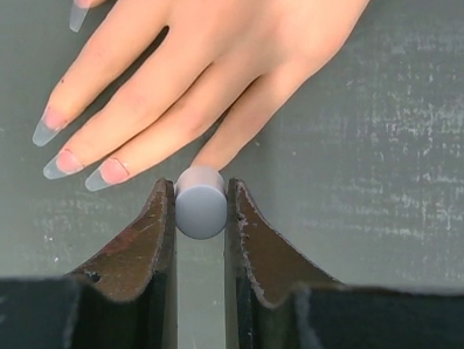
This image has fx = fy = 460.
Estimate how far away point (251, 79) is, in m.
0.157
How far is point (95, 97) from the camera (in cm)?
17.8
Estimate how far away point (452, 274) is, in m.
0.177
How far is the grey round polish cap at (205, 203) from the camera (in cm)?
12.6
